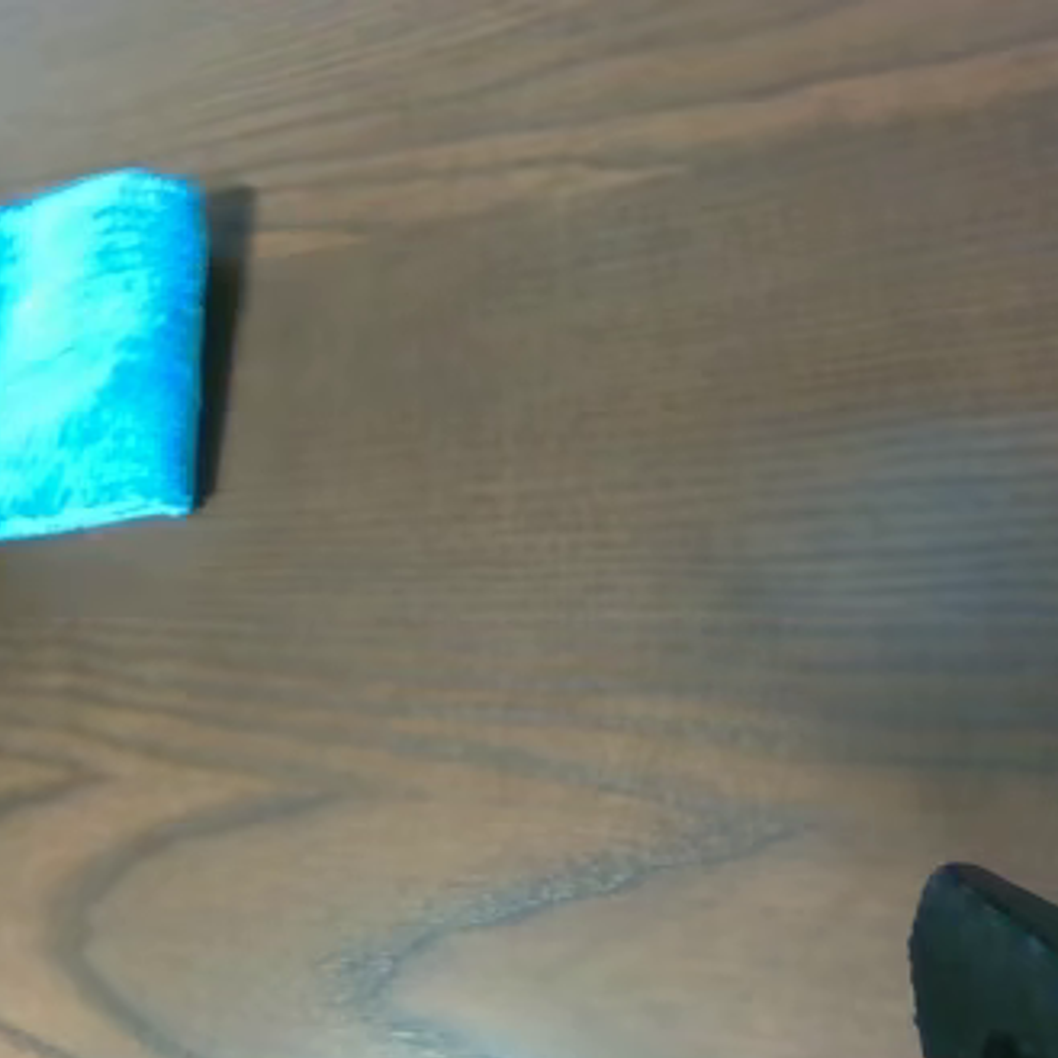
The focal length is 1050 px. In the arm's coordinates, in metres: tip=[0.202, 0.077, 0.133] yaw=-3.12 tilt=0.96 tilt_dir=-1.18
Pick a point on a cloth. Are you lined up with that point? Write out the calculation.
Cloth: pixel (24, 307)
Spot straight below the gripper: (704, 1018)
Error right in the picture ≈ -0.188 m
Error up in the picture ≈ 0.219 m
Picture right, in the arm's axes = (cos(yaw), sin(yaw)) = (cos(-3.12), sin(-3.12)) = (-1.000, -0.022)
Picture up, in the arm's axes = (-sin(yaw), cos(yaw)) = (0.022, -1.000)
Move = error right × picture right + error up × picture up = -0.188 × (-1.000, -0.022) + 0.219 × (0.022, -1.000) = (0.193, -0.215) m
Target = tip + move = (0.202, 0.077) + (0.193, -0.215) = (0.395, -0.138) m
Distance to move = √(0.193² + (-0.215)²) = 0.289 m
Lined up (within 0.02 m)? 0.289 ≥ 0.02, so no
